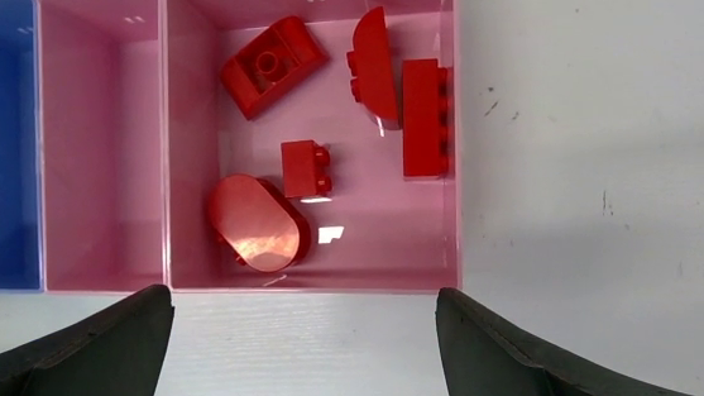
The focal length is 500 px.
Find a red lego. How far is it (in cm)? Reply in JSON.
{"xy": [268, 67], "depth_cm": 30.0}
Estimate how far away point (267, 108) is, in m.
0.31
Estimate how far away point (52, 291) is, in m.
0.27
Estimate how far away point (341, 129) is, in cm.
30.8
